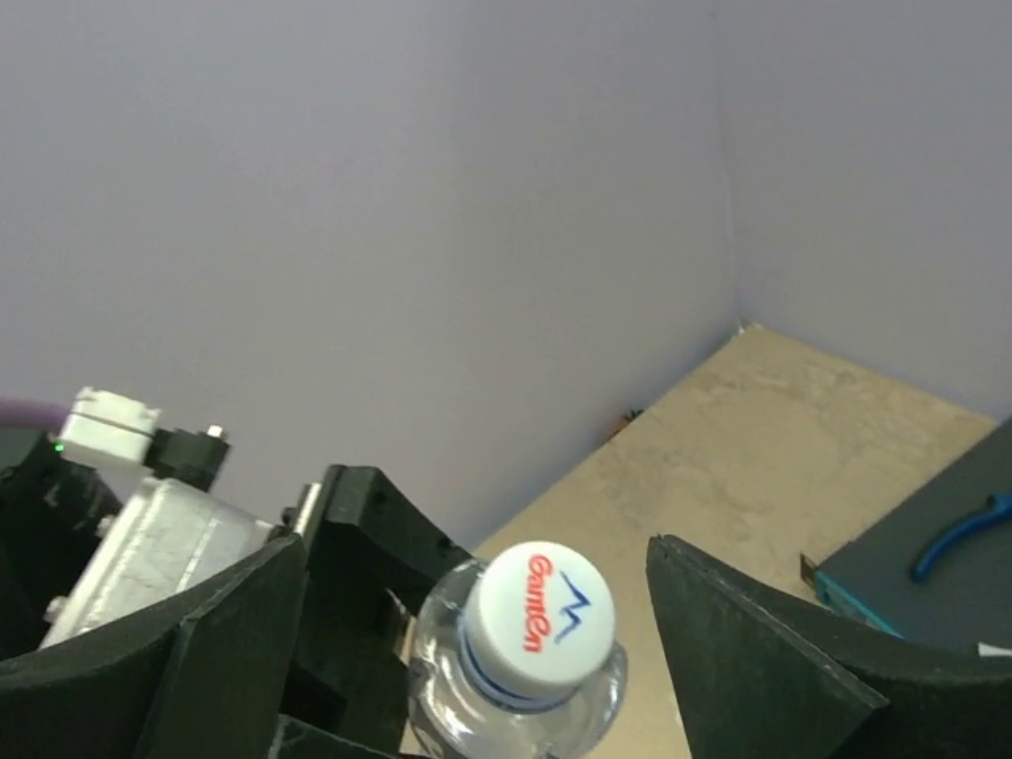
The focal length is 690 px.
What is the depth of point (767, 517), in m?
0.69
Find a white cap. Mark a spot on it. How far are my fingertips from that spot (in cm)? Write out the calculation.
Where the fingertips would meet: at (475, 556), depth: about 14.6 cm
White cap: at (536, 620), depth: about 14.3 cm
Forward = object depth - fingertip depth = 14.3 - 14.6 = -0.3 cm
Right of the fingertips: about 1.3 cm
Down from the fingertips: about 1.3 cm
Straight-line distance = sqrt(forward^2 + right^2 + down^2) = sqrt((-0.3)^2 + 1.3^2 + 1.3^2) = 1.9 cm
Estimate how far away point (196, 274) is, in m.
0.54
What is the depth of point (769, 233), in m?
0.80
